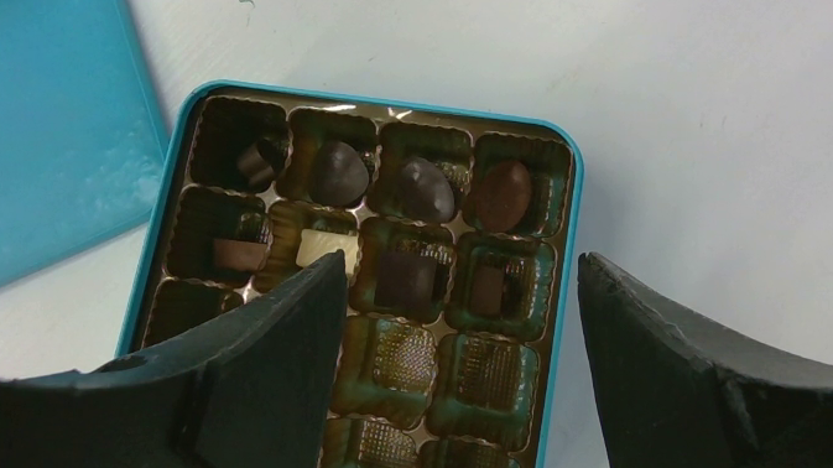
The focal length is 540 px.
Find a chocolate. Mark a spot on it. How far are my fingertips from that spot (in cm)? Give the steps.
Where the fingertips would meet: pixel (460, 262), depth ≈ 15.0 cm
Chocolate: pixel (339, 182), depth ≈ 25.2 cm
Forward = object depth - fingertip depth = 25.2 - 15.0 = 10.2 cm
Right of the fingertips ≈ -5.8 cm
Down from the fingertips ≈ -2.6 cm
Distance = √(forward² + right² + down²) = √(10.2² + (-5.8)² + (-2.6)²) = 12.0 cm
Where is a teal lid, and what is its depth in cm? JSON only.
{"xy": [55, 135], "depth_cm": 30.8}
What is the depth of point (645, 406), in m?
0.093
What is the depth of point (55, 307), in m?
0.293
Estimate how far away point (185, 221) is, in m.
0.244
